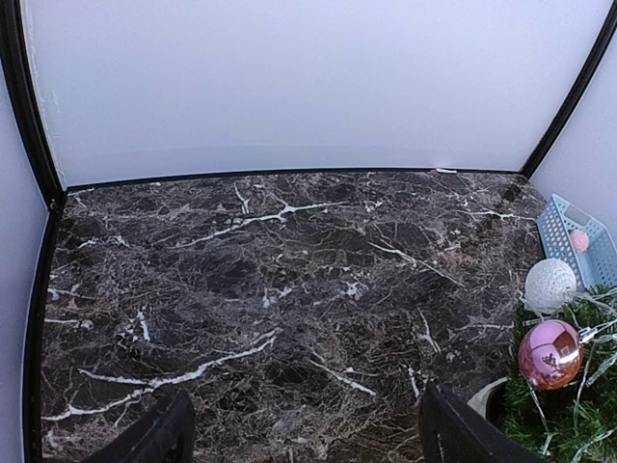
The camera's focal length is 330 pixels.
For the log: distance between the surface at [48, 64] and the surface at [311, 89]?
about 0.402 meters
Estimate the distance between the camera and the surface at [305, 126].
about 0.543 meters
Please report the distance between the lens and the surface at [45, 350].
about 0.281 meters
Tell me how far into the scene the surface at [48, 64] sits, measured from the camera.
about 0.319 meters
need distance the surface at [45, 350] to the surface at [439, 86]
about 0.740 meters
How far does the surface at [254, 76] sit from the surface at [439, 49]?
about 0.330 meters
